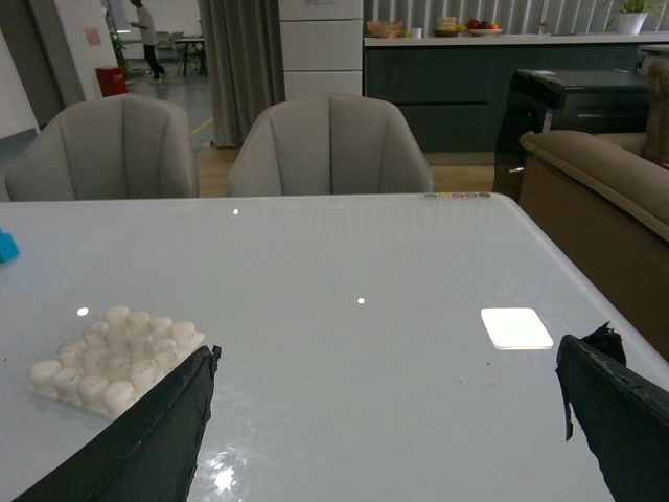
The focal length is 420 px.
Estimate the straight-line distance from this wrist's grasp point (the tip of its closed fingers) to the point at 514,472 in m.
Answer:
0.329

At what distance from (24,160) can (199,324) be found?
845 millimetres

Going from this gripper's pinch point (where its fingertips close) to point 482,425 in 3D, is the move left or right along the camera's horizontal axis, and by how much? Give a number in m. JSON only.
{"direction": "right", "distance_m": 0.131}

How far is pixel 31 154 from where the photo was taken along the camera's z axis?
1.024m

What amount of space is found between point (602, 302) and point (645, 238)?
0.647 meters

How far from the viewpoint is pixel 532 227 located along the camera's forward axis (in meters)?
0.751

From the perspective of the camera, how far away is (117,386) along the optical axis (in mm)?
388

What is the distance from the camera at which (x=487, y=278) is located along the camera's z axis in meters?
0.610

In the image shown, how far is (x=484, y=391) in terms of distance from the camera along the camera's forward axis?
0.424m

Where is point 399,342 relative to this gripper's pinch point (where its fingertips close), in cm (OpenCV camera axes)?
(6.9, 8.0, 39.2)

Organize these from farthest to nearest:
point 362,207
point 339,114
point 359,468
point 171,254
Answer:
point 339,114, point 362,207, point 171,254, point 359,468

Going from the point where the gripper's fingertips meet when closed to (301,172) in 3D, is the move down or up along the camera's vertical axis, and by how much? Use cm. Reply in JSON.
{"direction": "up", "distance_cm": 23.0}

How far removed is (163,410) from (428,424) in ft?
1.190

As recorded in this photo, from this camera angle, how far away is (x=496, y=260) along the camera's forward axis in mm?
652

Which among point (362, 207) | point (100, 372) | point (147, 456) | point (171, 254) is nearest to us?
point (147, 456)

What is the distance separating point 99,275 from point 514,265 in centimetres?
64.0

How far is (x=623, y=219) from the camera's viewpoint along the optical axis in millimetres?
1109

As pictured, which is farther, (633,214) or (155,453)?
(633,214)

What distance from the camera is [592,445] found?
8.9 cm

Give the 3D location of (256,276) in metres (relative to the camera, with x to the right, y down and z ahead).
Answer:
(-0.118, 0.031, 0.629)

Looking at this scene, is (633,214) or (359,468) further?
(633,214)

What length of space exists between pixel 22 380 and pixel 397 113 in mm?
880

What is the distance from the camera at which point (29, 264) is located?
672 mm

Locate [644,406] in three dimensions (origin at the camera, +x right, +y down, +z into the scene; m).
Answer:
(0.055, 0.027, 0.073)

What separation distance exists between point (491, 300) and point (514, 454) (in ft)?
0.769

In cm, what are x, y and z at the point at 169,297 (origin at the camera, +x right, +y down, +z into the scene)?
(-23.1, 5.8, 58.1)

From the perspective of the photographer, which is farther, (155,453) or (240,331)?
(240,331)
